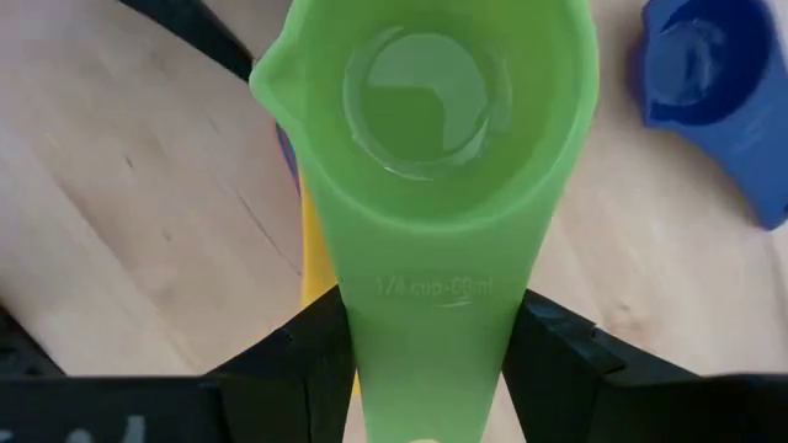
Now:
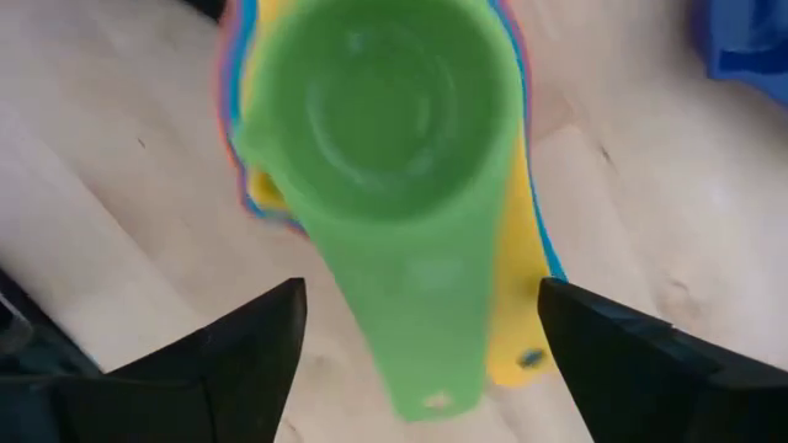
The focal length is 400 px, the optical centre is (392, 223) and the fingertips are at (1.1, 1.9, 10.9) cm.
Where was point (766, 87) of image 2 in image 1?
[694, 138]
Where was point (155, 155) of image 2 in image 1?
[144, 176]
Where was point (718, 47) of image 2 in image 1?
[649, 97]
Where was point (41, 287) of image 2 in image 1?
[11, 295]
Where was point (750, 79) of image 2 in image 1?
[679, 130]
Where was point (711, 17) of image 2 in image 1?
[645, 73]
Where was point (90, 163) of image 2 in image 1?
[75, 175]
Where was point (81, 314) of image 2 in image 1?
[49, 323]
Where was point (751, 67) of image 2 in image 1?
[678, 118]
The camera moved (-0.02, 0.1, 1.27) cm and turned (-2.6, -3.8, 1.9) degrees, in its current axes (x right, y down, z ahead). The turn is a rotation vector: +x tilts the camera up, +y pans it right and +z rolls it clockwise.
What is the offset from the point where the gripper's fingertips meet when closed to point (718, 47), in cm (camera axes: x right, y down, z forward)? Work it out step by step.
Same point in image 1: (649, 97)
Lens distortion: small
With the camera's turn undone = (649, 97) rotated by (2.6, 3.8, -1.9) degrees = (688, 61)
Shift in x = 688 − 718 = -30 px
Pixels from centre = 688 − 392 = 296 px
Depth = (focal length × move right − pixels from centre × move ahead) ÷ shift = (400 × (-0.02) − 296 × 1.27) ÷ (-30) = (-8 − 375.92) ÷ (-30) = -383.92 ÷ (-30) = 12.8 cm
Right of the camera ≈ 10.6 cm
Down from the camera ≈ -5.7 cm
Offset = (right, down, depth) − fingertips = (10.6, -5.7, 12.8) − (1.1, 1.9, 10.9) = (9.5, -7.6, 1.9) cm
Between the fingers? no
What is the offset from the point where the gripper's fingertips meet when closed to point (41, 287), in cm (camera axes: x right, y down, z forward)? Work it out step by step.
Same point in image 1: (11, 295)
Lens distortion: small
With the camera's turn undone = (11, 295) rotated by (2.6, 3.8, -1.9) degrees = (63, 284)
Shift in x = 63 − 41 = 22 px
Pixels from centre = 63 − 392 = -329 px
Depth = (focal length × move right − pixels from centre × move ahead) ÷ shift = (400 × (-0.02) − (-329) × 1.27) ÷ 22 = (-8 − (-417.83)) ÷ 22 = 409.83 ÷ 22 = 18.6 cm
Right of the camera ≈ -16.5 cm
Down from the camera ≈ 3.0 cm
Offset = (right, down, depth) − fingertips = (-16.5, 3.0, 18.6) − (1.1, 1.9, 10.9) = (-17.6, 1.1, 7.7) cm
Between the fingers? no
